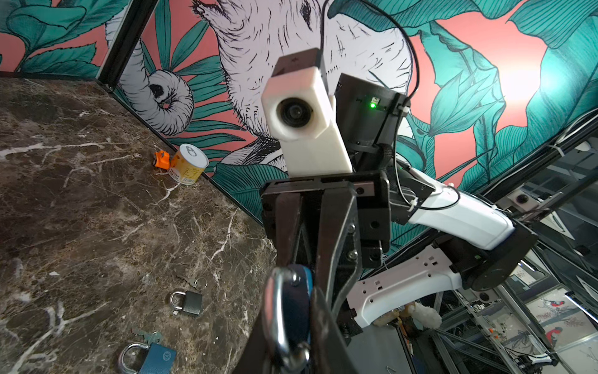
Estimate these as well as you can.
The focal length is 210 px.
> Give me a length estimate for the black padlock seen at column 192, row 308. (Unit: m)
0.05 m
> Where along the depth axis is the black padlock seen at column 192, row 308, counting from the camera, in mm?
339 mm
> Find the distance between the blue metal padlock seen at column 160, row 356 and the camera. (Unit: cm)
27 cm
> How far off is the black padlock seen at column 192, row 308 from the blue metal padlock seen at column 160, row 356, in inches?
3 in
